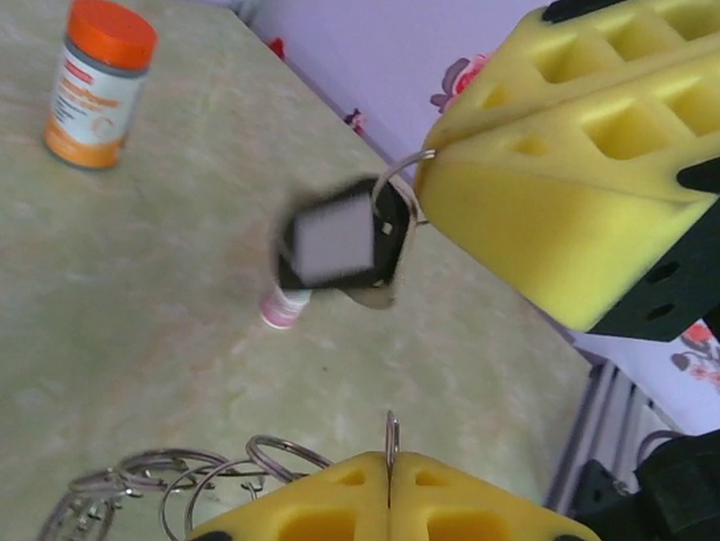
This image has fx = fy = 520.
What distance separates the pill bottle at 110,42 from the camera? 324 millimetres or so.
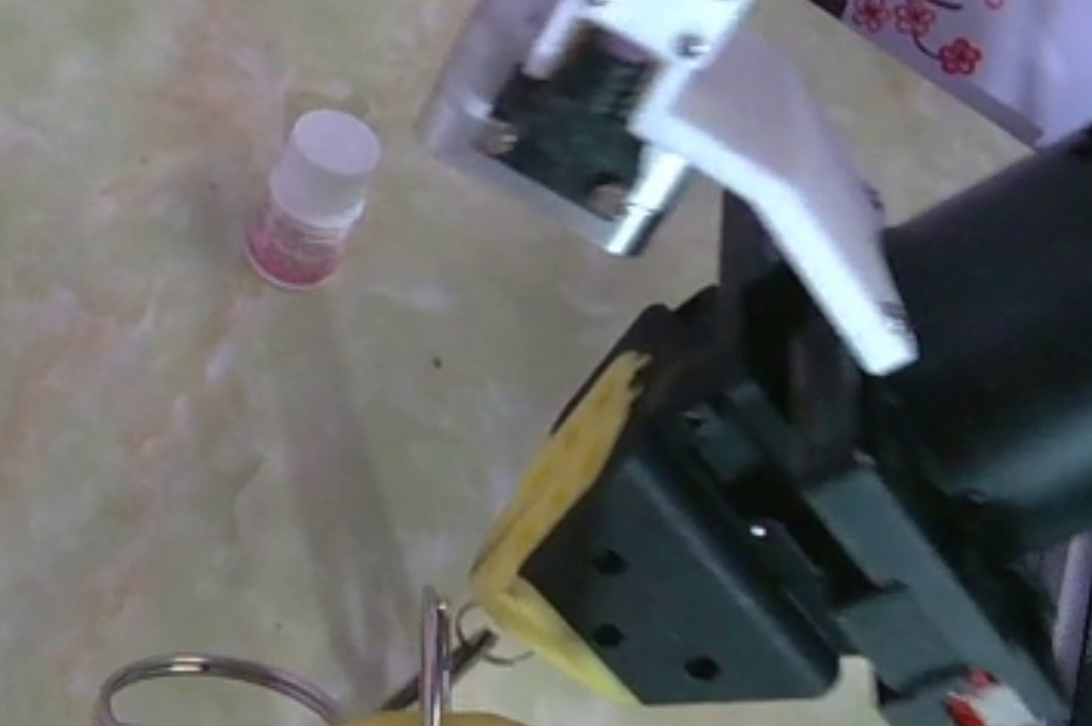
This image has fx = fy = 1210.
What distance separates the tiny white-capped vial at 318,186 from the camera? 337 millimetres or so.
